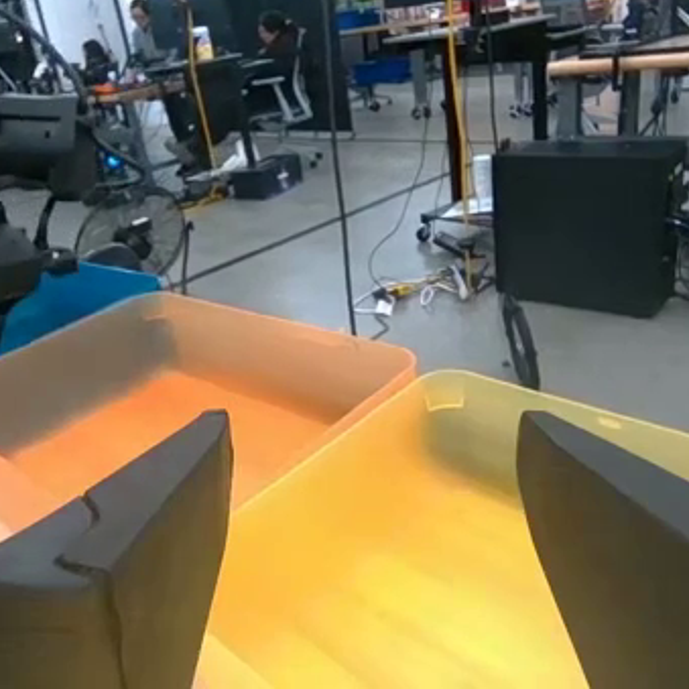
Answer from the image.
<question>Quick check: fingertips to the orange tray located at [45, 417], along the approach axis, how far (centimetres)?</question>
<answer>31.5 cm</answer>
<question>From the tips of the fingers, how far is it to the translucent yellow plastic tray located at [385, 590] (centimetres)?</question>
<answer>21.4 cm</answer>
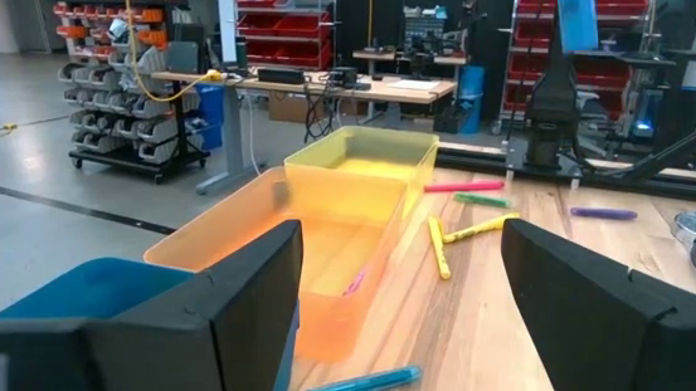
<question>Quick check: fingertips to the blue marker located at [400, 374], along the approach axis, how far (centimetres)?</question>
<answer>13.5 cm</answer>
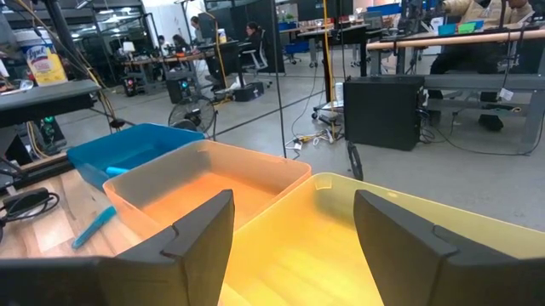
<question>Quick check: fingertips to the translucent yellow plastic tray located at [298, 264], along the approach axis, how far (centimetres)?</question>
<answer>14.1 cm</answer>
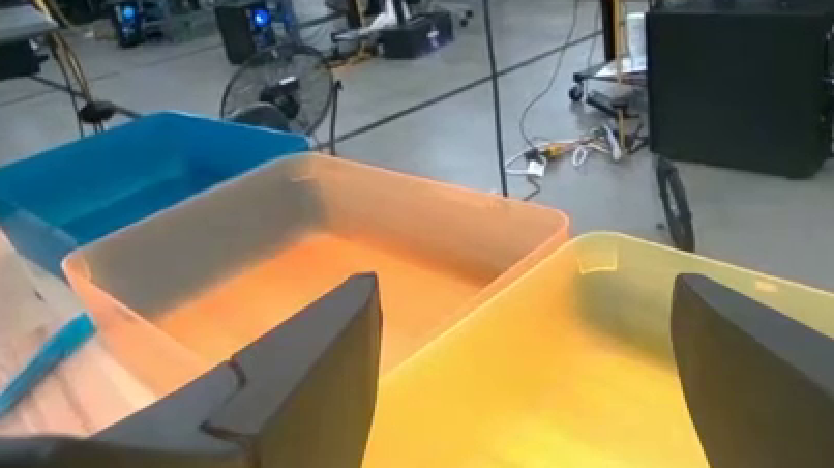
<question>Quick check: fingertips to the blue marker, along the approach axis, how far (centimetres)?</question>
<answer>27.7 cm</answer>
